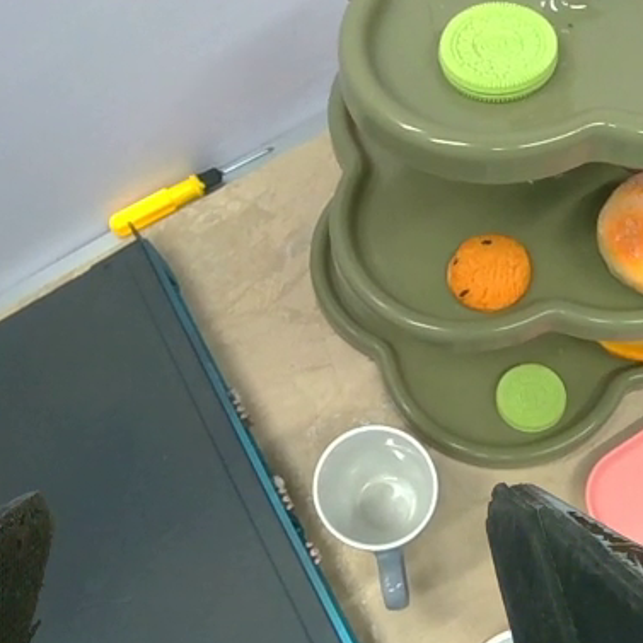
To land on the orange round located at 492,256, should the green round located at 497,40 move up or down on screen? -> down
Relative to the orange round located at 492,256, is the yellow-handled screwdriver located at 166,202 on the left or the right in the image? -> left
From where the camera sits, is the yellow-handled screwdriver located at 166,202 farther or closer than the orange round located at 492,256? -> farther
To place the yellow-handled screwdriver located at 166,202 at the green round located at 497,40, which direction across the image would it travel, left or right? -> right
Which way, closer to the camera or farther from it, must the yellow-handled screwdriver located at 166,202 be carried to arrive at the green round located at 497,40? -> closer
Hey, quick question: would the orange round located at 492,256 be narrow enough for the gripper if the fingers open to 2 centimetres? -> No
